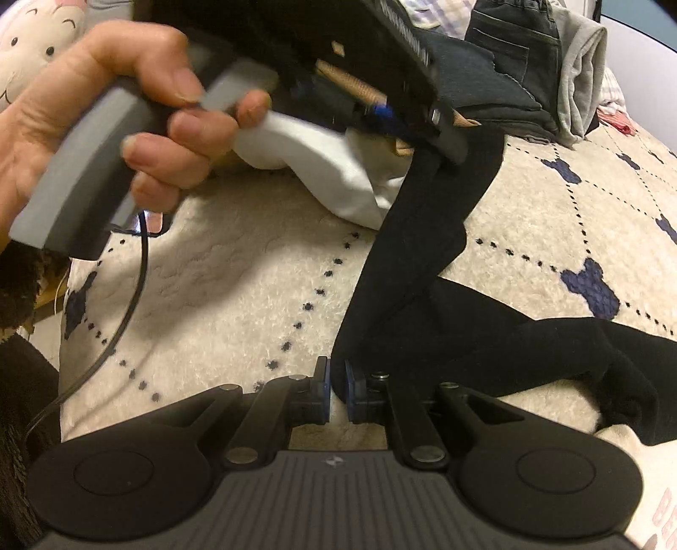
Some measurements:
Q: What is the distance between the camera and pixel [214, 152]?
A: That's 4.3 in.
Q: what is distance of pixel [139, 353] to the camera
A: Its depth is about 6.8 in.
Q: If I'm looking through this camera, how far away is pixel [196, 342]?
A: 7.1 in or so.
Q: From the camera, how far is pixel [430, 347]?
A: 6.2 in.
